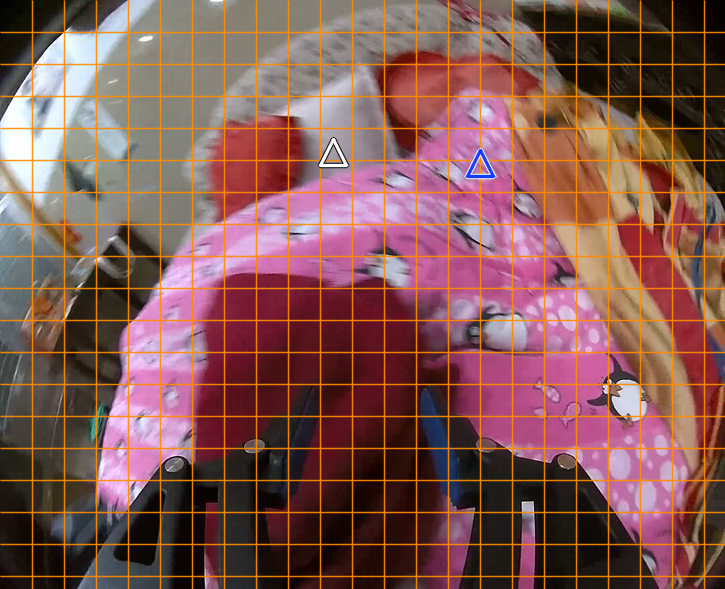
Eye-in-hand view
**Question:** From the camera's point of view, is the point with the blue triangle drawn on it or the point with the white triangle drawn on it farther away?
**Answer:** The point with the white triangle drawn on it

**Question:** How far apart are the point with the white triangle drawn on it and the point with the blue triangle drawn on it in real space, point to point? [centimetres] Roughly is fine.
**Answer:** 43cm

